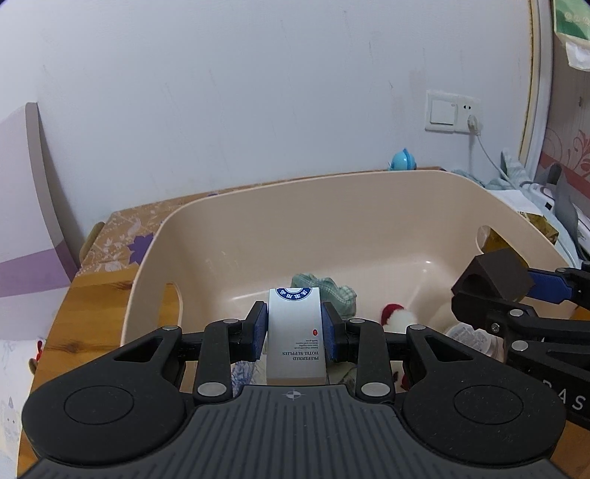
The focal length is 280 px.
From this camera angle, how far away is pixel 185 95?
1.334 feet

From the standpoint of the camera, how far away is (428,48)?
16.46 inches

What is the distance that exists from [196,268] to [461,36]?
67.4cm

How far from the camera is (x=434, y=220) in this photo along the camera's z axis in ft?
0.929

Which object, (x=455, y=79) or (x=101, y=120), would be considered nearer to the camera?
(x=101, y=120)

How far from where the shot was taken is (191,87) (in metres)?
0.401

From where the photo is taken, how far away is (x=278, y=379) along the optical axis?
11.9cm

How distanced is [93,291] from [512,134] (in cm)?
100.5

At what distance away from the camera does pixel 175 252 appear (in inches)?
8.49

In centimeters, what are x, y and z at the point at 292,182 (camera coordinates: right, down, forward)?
(-0.3, -5.0, 24.4)

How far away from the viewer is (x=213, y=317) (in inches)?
10.53

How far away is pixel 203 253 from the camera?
0.826ft

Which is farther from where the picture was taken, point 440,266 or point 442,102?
point 442,102

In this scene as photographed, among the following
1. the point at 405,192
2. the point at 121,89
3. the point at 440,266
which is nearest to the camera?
the point at 405,192

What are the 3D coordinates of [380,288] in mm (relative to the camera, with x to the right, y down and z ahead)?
(94, 53, 291)

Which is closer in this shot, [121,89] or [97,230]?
[121,89]

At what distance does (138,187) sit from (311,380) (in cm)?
51.0

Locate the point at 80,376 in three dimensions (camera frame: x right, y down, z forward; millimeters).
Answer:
(-59, 37, 52)

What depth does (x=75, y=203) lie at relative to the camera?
1.500 feet

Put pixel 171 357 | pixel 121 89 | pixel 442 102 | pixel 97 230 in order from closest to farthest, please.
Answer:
1. pixel 171 357
2. pixel 121 89
3. pixel 97 230
4. pixel 442 102

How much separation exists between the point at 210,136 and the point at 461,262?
17.34 inches

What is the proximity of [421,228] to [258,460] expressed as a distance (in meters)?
0.299

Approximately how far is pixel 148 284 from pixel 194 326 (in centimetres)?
7.4
